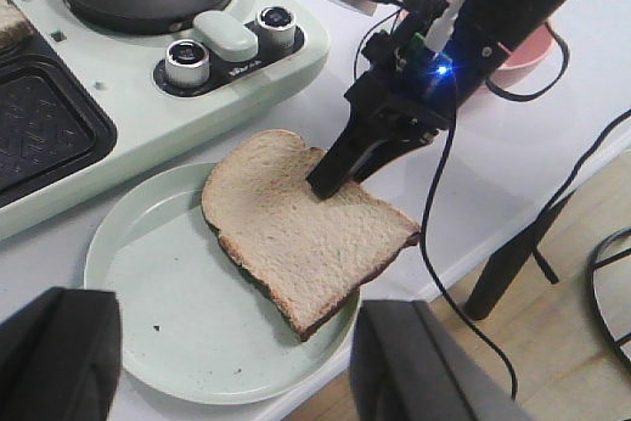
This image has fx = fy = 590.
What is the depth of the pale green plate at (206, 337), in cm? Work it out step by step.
Actual size ≈ 17.5 cm
Edges: (108, 213), (299, 382)
Size in pixels = sqrt((299 - 108)^2 + (382 - 213)^2) = 255 px
Distance from the camera = focal length * actual size / size in pixels = 590 * 17.5 / 255 = 40.5 cm
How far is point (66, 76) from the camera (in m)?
0.453
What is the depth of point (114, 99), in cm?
44.0
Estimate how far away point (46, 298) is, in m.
0.107
